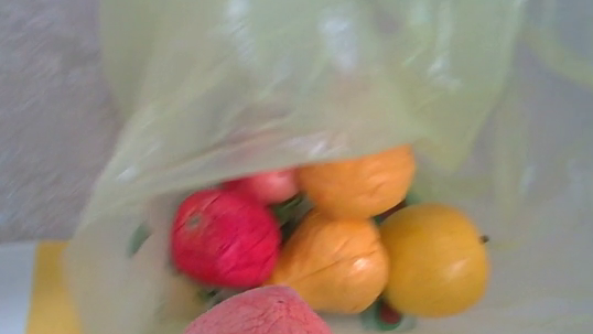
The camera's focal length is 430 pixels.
From the camera's view, the space between the red fruit near (225, 237) and the yellow-orange fruit near (434, 259) lies on which side of the red fruit near (225, 237), right or left?
a: left
b: right
=> b
Switching this landscape shot to portrait by rotating it 90 degrees to the right, is the red fruit near (225, 237) below or above the yellow-orange fruit near (434, 259)?
a: below
b: above
=> b
